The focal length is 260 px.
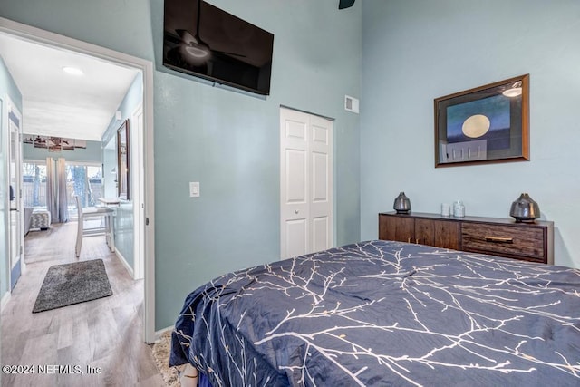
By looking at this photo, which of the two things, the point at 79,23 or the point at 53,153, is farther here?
the point at 53,153

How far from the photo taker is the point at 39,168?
7.69 meters

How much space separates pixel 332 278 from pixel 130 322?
2.06m

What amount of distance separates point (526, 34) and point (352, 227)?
2.52m

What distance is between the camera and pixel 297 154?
9.73ft

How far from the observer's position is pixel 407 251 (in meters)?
1.65

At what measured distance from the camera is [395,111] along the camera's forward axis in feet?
10.5

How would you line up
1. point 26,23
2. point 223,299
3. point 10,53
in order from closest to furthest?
point 223,299
point 26,23
point 10,53

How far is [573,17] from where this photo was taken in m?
2.03

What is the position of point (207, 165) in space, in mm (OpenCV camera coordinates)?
(-700, -240, 2227)

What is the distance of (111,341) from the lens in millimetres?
1994

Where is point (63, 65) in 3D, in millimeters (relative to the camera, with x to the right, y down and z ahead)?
(-2522, -1425, 2912)

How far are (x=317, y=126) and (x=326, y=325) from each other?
106 inches

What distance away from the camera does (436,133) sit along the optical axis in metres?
2.81

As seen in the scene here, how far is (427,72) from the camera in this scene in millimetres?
2916

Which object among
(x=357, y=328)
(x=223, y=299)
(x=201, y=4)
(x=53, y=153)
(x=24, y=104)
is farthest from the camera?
(x=53, y=153)

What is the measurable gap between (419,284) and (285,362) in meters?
0.70

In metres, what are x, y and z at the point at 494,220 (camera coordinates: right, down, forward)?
(1.72, 0.23, 2.20)

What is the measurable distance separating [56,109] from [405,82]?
5.67 meters

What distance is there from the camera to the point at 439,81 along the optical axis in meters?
2.81

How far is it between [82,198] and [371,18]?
378 inches

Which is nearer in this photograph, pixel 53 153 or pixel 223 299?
pixel 223 299

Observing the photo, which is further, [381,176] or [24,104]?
[24,104]
